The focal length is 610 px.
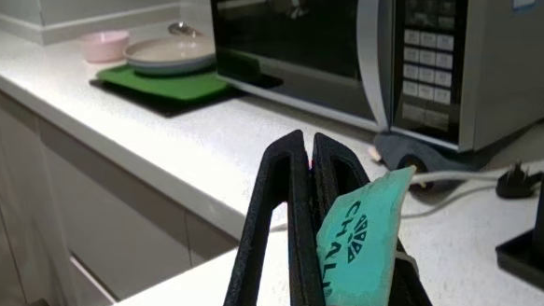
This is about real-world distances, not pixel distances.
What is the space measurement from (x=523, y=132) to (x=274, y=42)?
1.177 feet

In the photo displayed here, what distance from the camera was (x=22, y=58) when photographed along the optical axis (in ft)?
4.580

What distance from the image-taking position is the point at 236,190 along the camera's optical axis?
0.709m

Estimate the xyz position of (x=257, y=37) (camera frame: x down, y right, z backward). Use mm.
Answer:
(-168, -23, -911)

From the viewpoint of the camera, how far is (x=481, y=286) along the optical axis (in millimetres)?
513

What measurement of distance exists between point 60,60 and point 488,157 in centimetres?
97.8

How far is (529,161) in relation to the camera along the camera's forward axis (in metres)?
0.727

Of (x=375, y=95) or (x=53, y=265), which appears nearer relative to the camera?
(x=375, y=95)

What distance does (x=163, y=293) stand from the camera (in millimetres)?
529

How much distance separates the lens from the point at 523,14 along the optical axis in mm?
691

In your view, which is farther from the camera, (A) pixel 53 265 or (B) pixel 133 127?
(A) pixel 53 265

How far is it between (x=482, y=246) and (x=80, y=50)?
1.123 metres

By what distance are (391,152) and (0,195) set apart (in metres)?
1.222

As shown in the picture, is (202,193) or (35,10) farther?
(35,10)

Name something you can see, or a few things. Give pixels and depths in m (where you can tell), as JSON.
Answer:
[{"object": "brushed silver metal microwave", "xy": [406, 23], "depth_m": 0.692}, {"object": "teal paper tag", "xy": [355, 238]}]

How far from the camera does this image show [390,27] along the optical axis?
2.311 ft

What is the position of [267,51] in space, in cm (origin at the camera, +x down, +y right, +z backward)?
(-14.7, -0.7, -90.4)

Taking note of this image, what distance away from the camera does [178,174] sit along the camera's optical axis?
76.0cm
